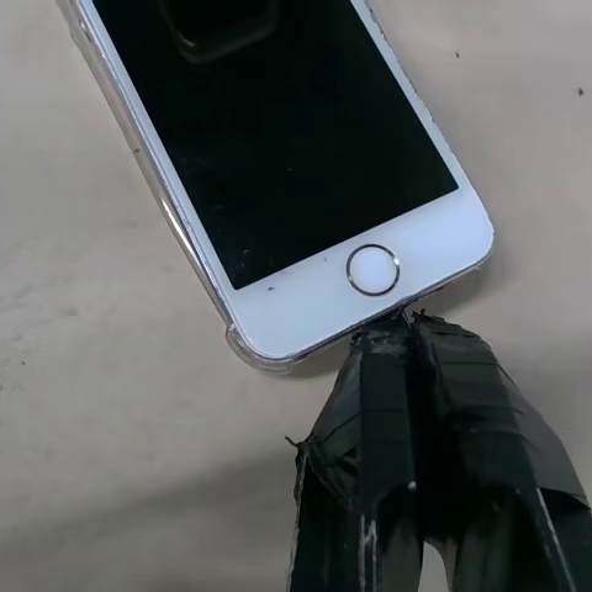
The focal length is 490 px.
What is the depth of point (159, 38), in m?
0.10
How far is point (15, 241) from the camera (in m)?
0.10
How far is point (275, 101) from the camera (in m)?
0.10
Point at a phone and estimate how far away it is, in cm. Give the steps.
Location: (318, 200)
Endpoints: (156, 193), (400, 69)
Size in pixels = √((400 − 156)² + (193 − 69)²) = 274 px
True size ≈ 6.0 cm
Distance = focal length × true size ÷ size in pixels = 490 × 6.0 ÷ 274 = 10.7 cm
